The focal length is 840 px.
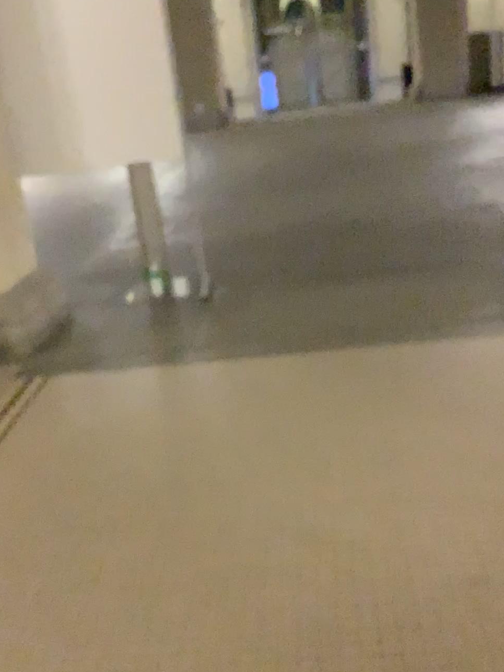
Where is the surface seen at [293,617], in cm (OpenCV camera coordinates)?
(9, 64, 189)

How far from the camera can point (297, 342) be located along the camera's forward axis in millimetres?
3620

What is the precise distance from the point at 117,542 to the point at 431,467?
3.03ft

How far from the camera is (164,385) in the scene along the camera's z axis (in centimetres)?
330

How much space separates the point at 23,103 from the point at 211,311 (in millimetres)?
1529

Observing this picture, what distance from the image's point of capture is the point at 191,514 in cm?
236

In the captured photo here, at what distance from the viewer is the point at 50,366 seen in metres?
3.76

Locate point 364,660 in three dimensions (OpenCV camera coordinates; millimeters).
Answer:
(233, 672, 1727)

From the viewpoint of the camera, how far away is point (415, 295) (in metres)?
4.11

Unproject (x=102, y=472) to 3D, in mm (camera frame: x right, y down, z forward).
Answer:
(-478, 433, 2670)

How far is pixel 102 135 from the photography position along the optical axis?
456cm

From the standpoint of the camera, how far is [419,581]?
1954 mm

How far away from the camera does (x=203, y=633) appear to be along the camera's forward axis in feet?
6.14

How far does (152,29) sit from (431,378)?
248 centimetres

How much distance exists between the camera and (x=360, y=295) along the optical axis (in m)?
4.21

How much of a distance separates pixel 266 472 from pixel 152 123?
8.45ft

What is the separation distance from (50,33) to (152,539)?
3.12 meters
